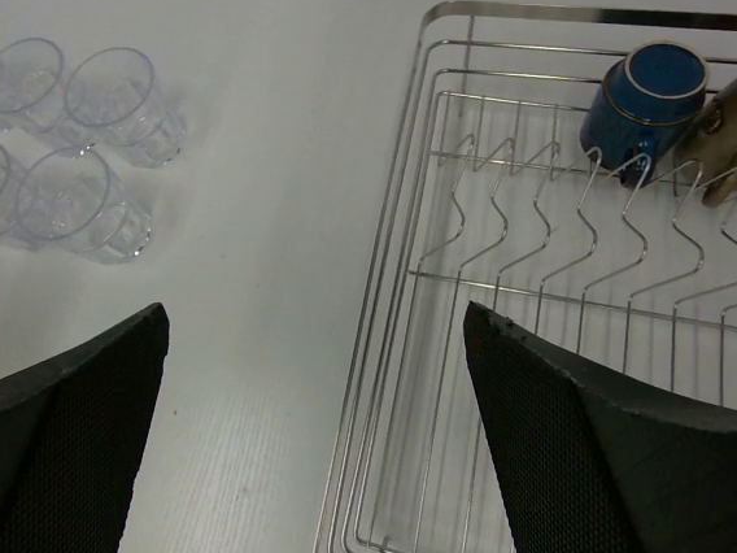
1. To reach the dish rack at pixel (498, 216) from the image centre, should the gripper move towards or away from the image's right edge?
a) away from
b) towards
b) towards
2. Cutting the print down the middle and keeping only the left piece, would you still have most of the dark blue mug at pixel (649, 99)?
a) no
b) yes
a) no
